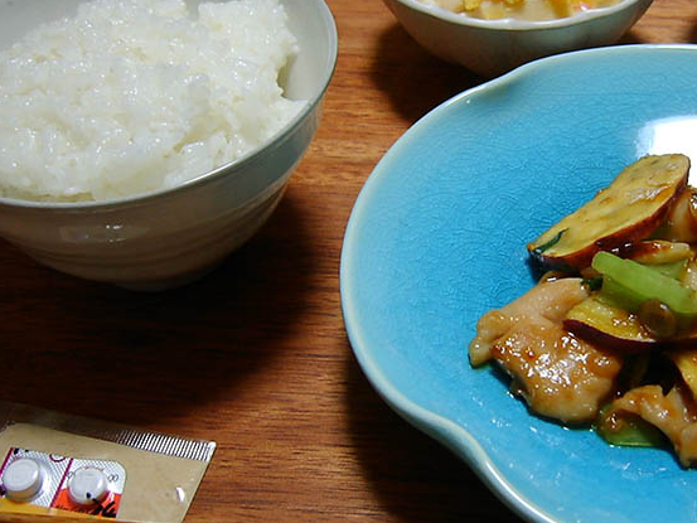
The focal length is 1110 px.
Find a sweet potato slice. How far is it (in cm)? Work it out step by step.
Position in the image: (615, 213)
Edge pixels: (541, 262), (690, 163)
Size in the image = √((690 − 541)² + (262 − 163)²) = 179 px
Real size ≈ 4.9 cm
Distance from the camera = focal length × real size / size in the image = 1110 × 4.9 / 179 = 30.4 cm
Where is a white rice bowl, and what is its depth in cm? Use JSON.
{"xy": [116, 97], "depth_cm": 30.0}
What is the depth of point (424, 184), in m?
0.327
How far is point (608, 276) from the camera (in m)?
0.290
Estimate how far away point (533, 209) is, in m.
0.335
